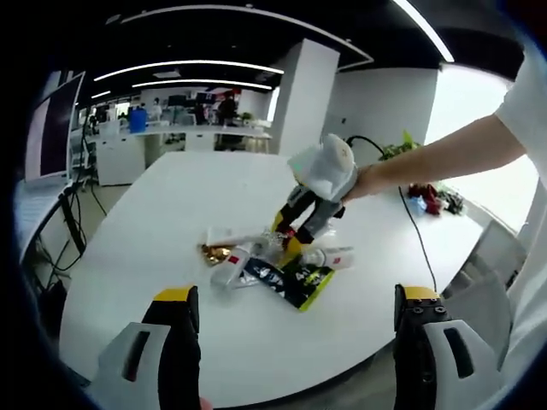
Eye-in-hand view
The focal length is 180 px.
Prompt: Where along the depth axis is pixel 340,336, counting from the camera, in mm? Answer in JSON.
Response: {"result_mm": 207}

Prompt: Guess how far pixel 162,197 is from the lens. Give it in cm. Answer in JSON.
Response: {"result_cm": 43.4}

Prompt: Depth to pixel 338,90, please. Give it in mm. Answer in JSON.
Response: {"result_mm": 2951}

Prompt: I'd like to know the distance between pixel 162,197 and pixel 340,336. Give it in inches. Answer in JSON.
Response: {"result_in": 21.6}

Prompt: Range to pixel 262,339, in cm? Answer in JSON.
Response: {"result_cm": 18.8}

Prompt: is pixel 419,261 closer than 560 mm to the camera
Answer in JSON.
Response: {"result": true}

